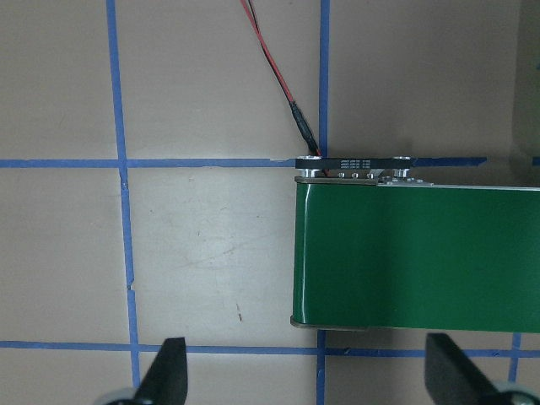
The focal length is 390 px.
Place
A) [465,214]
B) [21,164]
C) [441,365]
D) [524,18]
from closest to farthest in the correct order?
[441,365] < [465,214] < [524,18] < [21,164]

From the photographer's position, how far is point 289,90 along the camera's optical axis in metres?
0.44

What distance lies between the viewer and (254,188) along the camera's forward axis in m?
0.46

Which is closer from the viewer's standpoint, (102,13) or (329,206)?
(329,206)

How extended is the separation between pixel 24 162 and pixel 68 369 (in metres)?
0.27

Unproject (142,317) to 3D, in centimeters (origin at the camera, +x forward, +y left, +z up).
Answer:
(49.5, 16.4, -14.4)

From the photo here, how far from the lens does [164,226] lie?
1.555ft

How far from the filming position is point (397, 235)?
1.282 feet

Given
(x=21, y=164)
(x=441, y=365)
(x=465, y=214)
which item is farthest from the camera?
(x=21, y=164)

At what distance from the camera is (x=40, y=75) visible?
0.45m

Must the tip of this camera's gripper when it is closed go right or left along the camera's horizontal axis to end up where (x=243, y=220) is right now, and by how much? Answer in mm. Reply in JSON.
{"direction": "left", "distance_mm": 47}

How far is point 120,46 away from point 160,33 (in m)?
0.05

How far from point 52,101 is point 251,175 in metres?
0.25

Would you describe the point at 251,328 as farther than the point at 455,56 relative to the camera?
Yes

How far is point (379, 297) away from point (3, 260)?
0.46 meters

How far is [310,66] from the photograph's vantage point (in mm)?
436

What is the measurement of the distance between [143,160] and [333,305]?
0.893 feet

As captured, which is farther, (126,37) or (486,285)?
(126,37)

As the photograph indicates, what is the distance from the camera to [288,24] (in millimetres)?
429

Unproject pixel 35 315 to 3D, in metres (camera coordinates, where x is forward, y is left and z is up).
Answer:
(0.501, 0.303, -0.143)

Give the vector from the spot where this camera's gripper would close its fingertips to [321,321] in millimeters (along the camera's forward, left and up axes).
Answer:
(246, -38, -65)

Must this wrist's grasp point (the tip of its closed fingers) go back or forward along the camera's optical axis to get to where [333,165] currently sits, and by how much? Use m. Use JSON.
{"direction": "forward", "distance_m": 0.228}

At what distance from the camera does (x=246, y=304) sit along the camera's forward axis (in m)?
0.49

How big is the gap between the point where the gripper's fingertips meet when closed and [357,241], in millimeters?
245

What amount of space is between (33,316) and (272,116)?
39.7 cm

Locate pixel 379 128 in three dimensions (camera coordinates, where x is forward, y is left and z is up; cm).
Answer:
(44.4, -12.1, 8.5)

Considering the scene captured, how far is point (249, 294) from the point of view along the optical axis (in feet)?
1.59
